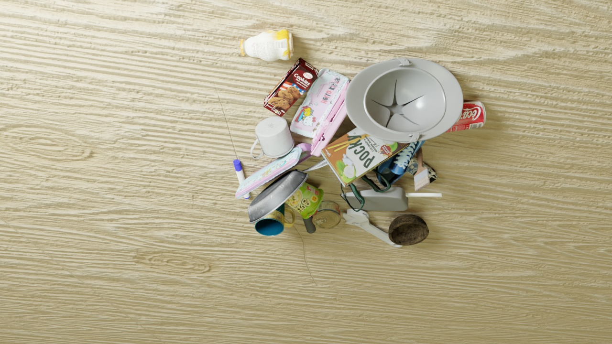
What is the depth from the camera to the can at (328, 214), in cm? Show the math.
Edges: (313, 216), (341, 216)
Physical size across the line of sight ~ 8.5 cm
Apparent size = 341 - 313 = 28 px
Focal length ~ 440 px
Distance = focal length * physical size / apparent size = 440 * 8.5 / 28 = 133.6 cm
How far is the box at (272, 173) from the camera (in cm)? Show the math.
Edges: (235, 194), (310, 146)
Physical size across the line of sight ~ 23.1 cm
Apparent size = sqrt((310 - 235)**2 + (194 - 146)**2) = 89 px
Distance = focal length * physical size / apparent size = 440 * 23.1 / 89 = 114.2 cm
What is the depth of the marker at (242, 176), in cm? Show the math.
Edges: (236, 159), (247, 199)
Physical size across the line of sight ~ 11.7 cm
Apparent size = sqrt((247 - 236)**2 + (199 - 159)**2) = 41 px
Distance = focal length * physical size / apparent size = 440 * 11.7 / 41 = 125.6 cm
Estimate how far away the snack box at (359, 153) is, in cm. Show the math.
Edges: (344, 186), (407, 143)
Physical size across the line of sight ~ 18.0 cm
Apparent size = sqrt((407 - 344)**2 + (186 - 143)**2) = 76 px
Distance = focal length * physical size / apparent size = 440 * 18.0 / 76 = 104.2 cm
